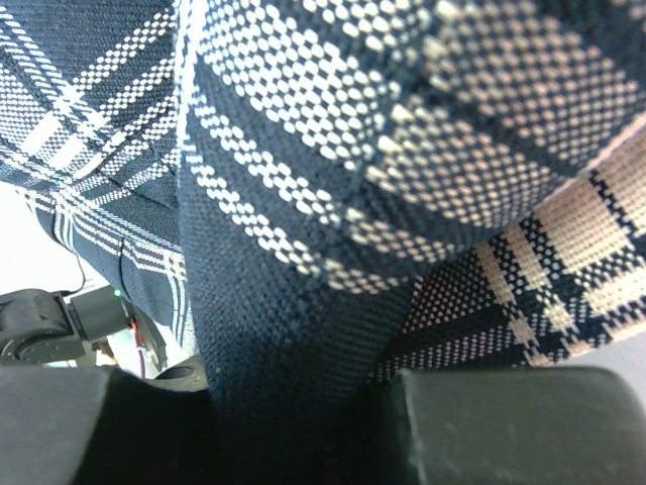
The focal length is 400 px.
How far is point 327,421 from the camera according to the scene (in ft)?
0.21

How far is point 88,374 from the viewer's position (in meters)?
0.03

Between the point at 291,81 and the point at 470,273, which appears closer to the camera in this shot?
the point at 291,81

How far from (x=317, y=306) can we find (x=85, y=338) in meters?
0.52

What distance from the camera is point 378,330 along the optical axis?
63mm

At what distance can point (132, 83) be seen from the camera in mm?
85

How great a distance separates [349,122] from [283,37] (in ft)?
0.04

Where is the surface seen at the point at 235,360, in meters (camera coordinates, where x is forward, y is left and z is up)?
(0.061, 0.014, -0.017)

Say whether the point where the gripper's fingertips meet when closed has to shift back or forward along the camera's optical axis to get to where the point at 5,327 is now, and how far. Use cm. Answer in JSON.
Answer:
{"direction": "forward", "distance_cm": 26.7}

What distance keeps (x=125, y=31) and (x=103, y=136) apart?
28 mm

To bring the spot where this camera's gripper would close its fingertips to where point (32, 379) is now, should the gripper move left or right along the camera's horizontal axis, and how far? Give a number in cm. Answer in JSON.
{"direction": "left", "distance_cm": 2.0}

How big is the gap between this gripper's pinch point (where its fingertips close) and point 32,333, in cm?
42.5

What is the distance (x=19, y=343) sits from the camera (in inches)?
16.81

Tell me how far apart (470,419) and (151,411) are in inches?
1.22

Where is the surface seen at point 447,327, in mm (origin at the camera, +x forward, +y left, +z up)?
(79, -24, -16)

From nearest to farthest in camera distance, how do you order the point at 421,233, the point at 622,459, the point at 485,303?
1. the point at 622,459
2. the point at 421,233
3. the point at 485,303

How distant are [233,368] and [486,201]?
4.4 cm

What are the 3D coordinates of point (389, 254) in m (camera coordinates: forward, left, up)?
(0.054, -0.009, -0.001)

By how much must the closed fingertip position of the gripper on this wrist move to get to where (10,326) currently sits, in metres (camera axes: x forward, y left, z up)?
(0.269, 0.328, -0.067)

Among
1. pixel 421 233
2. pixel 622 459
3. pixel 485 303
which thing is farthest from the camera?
pixel 485 303

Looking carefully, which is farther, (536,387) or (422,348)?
(422,348)

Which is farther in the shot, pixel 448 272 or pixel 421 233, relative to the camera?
pixel 448 272

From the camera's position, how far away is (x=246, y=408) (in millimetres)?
62

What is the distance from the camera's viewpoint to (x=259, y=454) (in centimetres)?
6.5

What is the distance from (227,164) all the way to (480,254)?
0.163ft

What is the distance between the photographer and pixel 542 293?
0.07m

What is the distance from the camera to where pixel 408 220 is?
0.168ft
